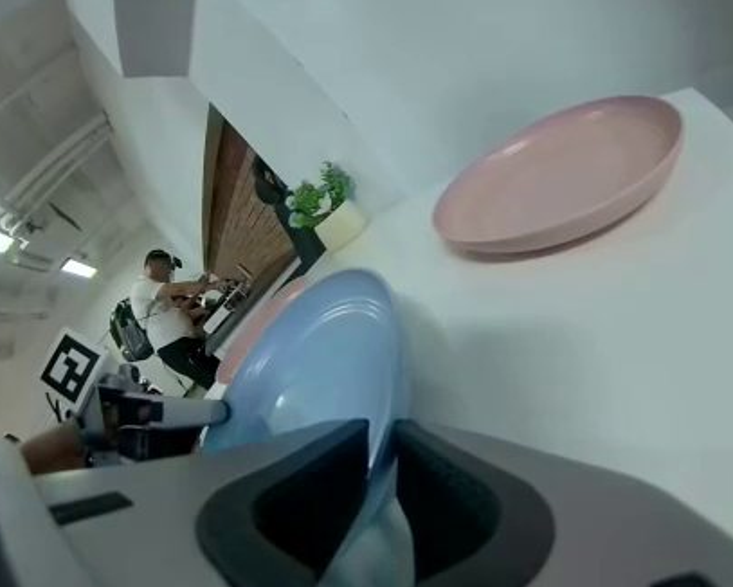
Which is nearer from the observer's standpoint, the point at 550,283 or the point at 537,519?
the point at 537,519

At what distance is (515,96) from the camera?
346mm

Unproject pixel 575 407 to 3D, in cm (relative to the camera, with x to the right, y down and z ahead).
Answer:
(9.7, 5.4, 10.2)

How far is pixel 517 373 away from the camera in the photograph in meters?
0.137

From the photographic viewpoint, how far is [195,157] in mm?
1229

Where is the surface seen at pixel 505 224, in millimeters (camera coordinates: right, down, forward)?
(133, -67, 239)

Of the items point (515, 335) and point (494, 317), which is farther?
point (494, 317)

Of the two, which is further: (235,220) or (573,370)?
(235,220)

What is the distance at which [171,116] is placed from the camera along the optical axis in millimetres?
1037

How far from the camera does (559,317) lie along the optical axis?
0.457 feet

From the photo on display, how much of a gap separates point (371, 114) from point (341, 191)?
0.196 meters

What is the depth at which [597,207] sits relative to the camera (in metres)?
0.128

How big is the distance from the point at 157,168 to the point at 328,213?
204.2 centimetres

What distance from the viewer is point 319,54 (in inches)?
16.36

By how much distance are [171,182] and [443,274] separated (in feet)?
7.638

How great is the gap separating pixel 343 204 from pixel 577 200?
50.5 cm

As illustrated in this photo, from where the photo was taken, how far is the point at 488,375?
15.1 cm
